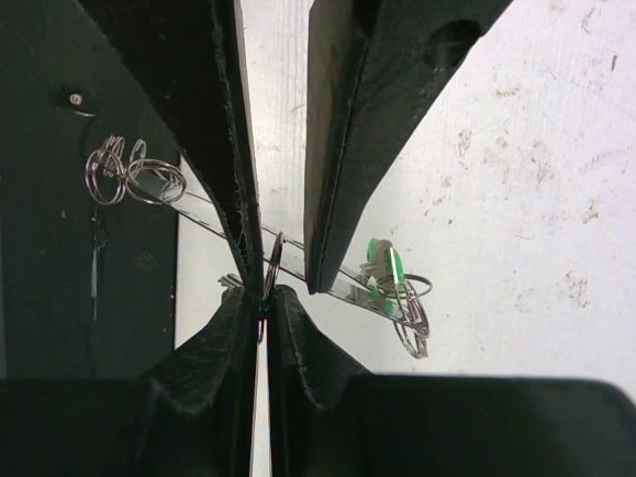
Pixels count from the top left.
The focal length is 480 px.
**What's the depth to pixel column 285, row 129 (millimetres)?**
369 millimetres

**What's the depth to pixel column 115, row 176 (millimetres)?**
349 millimetres

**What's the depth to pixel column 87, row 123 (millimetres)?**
337 millimetres

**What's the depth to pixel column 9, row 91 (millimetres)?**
323 millimetres

